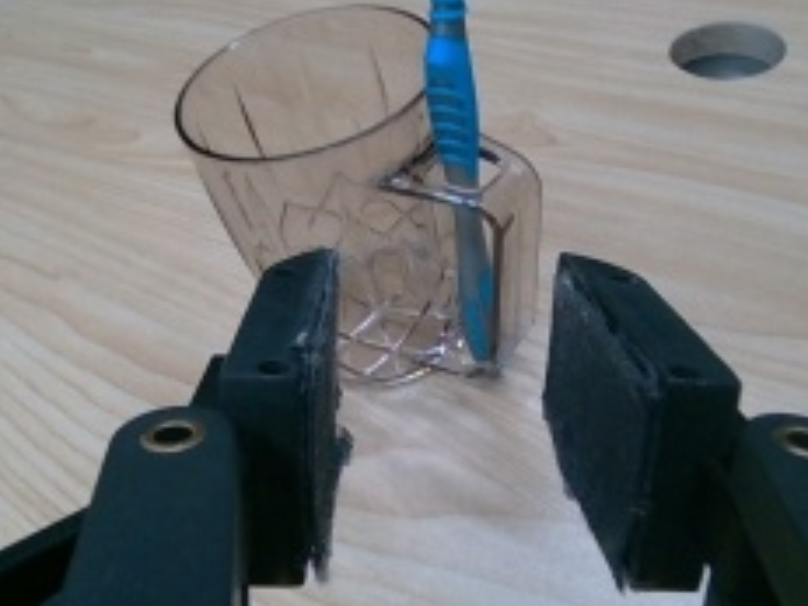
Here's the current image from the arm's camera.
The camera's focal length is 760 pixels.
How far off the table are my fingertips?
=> approx. 4.7 inches
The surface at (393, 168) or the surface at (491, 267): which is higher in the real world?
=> the surface at (393, 168)
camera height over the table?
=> approx. 8.0 inches
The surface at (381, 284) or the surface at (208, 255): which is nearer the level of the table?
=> the surface at (208, 255)
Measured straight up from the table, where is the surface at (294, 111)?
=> approx. 2.8 inches
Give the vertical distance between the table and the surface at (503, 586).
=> approx. 0.0 inches
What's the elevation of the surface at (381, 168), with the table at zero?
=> approx. 3.5 inches
